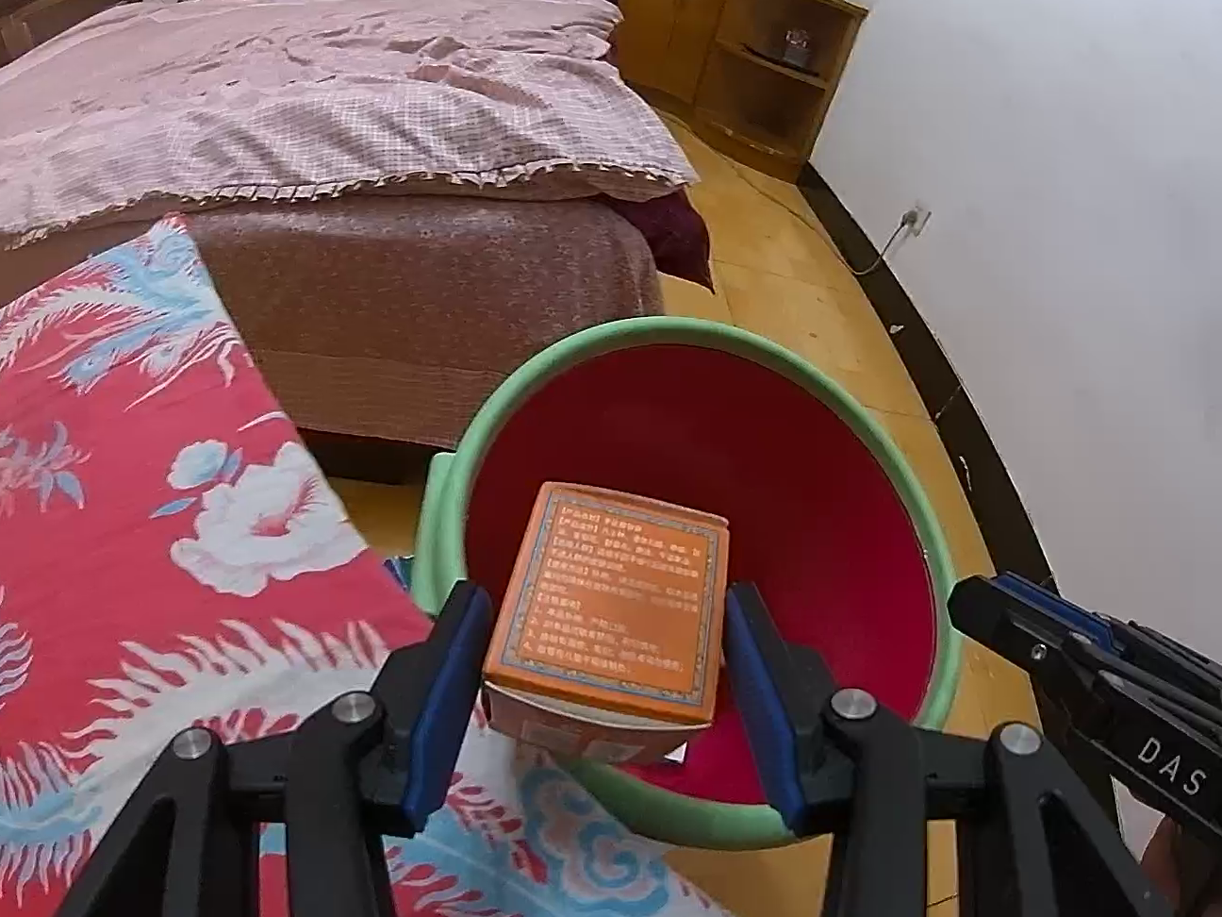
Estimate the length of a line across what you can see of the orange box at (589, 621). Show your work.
Physical size ≈ 4.3 cm
Endpoints: (502, 605), (719, 647)
Size in the image = sqrt((719 - 502)^2 + (647 - 605)^2) = 221 px
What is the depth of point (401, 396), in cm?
64.2
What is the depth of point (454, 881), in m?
0.115
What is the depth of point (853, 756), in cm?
6.8
